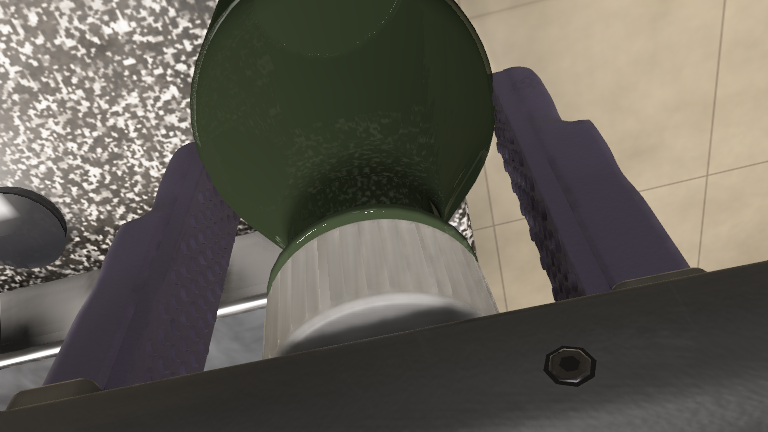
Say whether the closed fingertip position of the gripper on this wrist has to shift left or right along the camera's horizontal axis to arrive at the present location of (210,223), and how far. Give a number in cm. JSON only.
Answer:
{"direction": "left", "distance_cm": 3.1}

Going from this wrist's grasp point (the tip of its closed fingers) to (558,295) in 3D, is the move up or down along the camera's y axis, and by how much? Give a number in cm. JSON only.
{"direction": "down", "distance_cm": 3.1}

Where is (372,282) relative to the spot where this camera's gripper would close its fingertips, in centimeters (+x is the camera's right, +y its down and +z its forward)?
(0.5, 2.5, -7.9)

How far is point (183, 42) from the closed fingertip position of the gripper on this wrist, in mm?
333

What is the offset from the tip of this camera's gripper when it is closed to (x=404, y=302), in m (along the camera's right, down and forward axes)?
(0.008, 0.027, -0.081)

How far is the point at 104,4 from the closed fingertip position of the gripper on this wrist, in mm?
344

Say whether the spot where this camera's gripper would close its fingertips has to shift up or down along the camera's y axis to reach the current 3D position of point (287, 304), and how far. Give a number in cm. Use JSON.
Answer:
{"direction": "down", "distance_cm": 2.9}

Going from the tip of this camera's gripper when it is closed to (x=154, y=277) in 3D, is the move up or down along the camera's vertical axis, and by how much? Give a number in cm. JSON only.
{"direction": "down", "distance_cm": 2.8}

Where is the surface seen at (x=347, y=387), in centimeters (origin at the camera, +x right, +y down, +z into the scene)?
(-0.4, 1.7, 6.3)

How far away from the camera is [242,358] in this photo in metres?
0.633

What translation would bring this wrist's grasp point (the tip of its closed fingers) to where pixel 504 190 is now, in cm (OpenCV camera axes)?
(33.1, -5.1, 155.0)

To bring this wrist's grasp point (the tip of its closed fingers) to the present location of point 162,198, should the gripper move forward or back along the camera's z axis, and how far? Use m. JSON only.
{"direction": "back", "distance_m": 0.021}

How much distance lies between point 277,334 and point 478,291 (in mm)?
25

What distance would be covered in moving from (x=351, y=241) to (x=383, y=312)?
0.041 feet

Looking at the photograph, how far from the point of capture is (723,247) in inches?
74.82

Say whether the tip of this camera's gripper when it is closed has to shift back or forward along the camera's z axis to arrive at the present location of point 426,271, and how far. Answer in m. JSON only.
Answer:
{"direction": "back", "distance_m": 0.077}

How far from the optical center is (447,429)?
5.7cm

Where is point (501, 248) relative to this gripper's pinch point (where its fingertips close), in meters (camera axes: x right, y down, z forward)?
(0.346, 0.112, 1.672)

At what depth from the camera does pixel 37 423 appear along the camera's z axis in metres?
0.069

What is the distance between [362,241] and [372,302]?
0.43 inches
